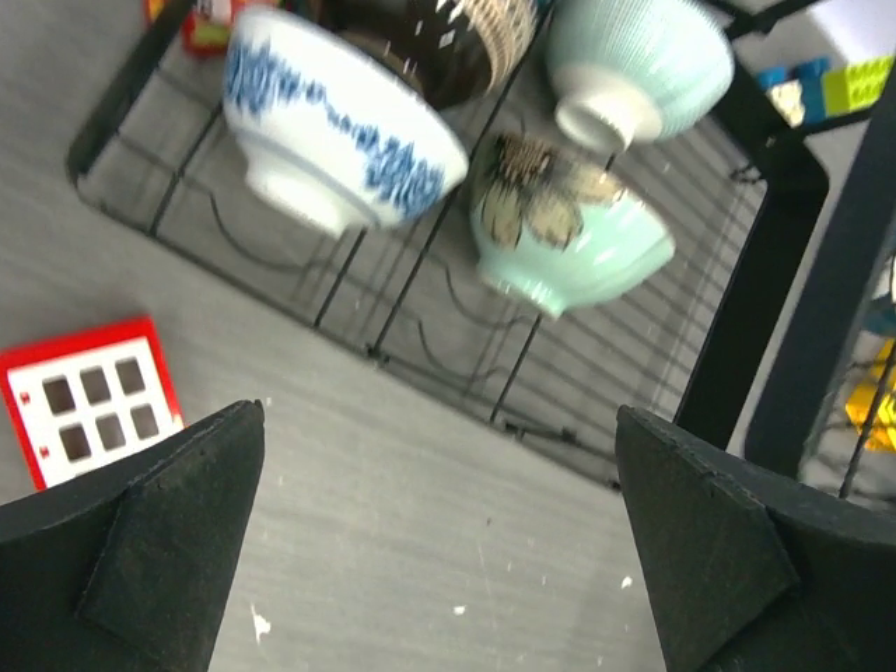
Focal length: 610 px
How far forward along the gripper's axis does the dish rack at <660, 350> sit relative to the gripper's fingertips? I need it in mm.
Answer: Only counting the approach direction, the dish rack at <660, 350> is forward of the fingertip plane by 210 mm.
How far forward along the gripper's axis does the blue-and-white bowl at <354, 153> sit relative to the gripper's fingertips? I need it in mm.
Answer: Only counting the approach direction, the blue-and-white bowl at <354, 153> is forward of the fingertip plane by 121 mm.
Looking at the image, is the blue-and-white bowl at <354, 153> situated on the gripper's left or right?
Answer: To bring the tool in line with the blue-and-white bowl at <354, 153>, nudge it left.
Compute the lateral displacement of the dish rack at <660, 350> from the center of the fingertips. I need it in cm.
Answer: Laterally, the dish rack at <660, 350> lies away from the gripper tips by 16.6 cm right.
